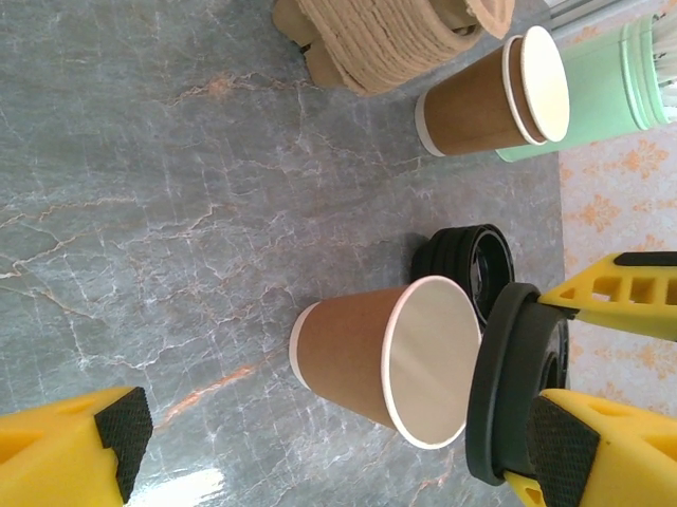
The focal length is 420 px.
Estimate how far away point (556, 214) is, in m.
0.606
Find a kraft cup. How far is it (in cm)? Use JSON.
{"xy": [506, 100], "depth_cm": 30.5}
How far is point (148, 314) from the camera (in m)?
0.208
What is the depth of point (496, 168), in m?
0.483
